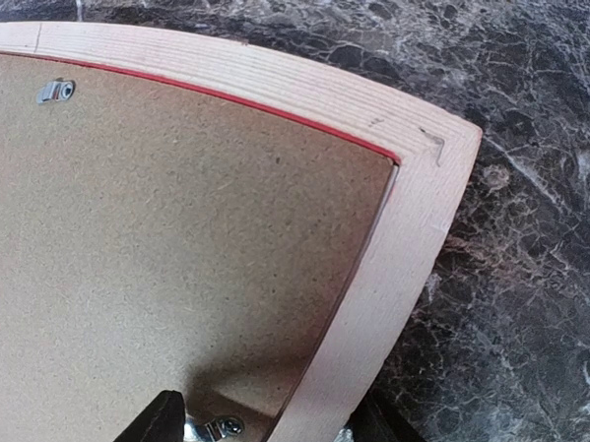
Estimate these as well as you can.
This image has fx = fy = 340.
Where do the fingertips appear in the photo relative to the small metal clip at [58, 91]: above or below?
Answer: Below
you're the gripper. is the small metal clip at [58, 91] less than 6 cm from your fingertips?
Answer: No
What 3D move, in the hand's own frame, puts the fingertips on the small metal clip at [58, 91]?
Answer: Left by 8.6 cm, then up by 9.3 cm, then forward by 6.3 cm
